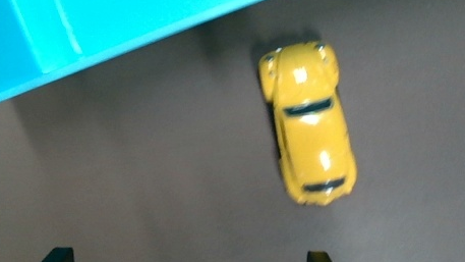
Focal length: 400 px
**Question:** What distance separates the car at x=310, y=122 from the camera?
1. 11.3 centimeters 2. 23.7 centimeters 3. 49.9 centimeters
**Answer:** 2.

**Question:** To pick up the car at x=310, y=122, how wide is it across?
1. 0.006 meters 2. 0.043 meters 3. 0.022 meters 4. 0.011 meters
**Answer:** 2.

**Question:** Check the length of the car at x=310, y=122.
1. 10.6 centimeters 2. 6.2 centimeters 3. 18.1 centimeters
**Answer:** 1.

